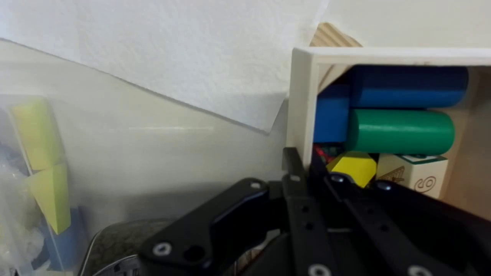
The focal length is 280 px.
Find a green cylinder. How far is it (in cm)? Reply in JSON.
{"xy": [402, 132], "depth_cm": 16.7}
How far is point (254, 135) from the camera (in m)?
0.291
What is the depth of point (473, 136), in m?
0.200
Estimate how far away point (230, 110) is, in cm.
27.7
